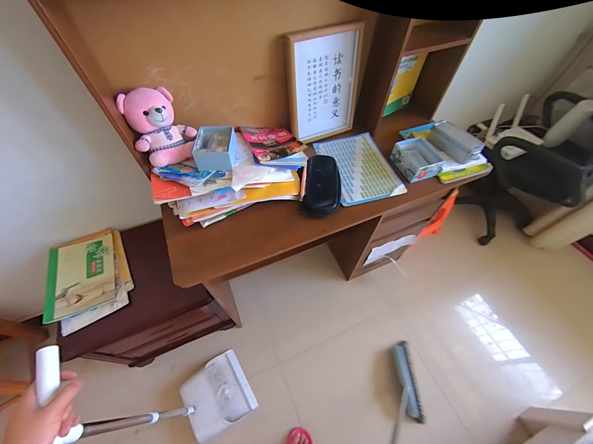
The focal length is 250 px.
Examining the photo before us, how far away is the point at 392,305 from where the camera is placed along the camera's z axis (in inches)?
50.61

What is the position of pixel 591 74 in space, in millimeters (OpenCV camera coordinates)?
(1298, -651, 1113)

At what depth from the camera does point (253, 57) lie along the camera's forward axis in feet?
2.161

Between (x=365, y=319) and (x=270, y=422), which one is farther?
(x=365, y=319)

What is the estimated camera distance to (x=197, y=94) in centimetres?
67.5

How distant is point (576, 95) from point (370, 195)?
4.202 ft

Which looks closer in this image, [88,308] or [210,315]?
[88,308]

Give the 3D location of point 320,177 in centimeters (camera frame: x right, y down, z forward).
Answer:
(7.1, -13.2, 75.2)

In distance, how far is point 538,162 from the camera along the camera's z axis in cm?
112.4

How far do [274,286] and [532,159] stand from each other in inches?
52.37

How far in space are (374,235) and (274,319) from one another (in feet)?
2.167

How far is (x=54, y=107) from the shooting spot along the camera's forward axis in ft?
2.878

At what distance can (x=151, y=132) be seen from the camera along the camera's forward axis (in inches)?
24.51

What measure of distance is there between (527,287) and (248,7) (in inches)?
84.61

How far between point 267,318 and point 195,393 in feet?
1.353

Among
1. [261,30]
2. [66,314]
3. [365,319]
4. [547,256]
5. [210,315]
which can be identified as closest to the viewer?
[261,30]

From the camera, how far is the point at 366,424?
1.050 m

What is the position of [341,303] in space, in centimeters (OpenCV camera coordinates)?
(22.9, 41.3, 128.1)

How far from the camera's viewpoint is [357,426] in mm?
1047

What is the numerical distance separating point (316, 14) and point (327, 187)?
432mm

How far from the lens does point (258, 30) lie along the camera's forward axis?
0.610m

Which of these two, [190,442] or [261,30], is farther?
[190,442]

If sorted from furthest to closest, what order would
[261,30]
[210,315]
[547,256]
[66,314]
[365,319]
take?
[547,256], [365,319], [210,315], [66,314], [261,30]
